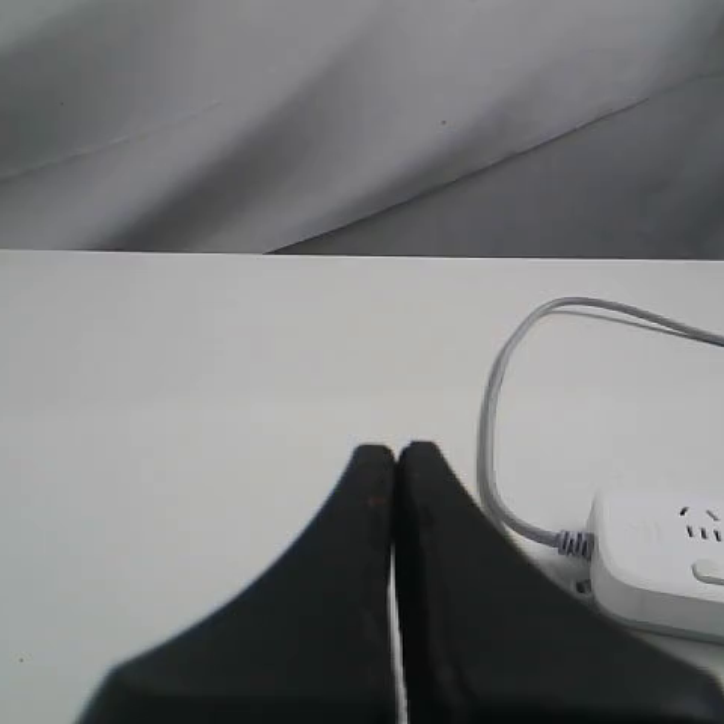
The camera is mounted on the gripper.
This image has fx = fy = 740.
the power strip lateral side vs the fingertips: right
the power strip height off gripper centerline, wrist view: down by 141 millimeters
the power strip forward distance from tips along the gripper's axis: 168 millimeters
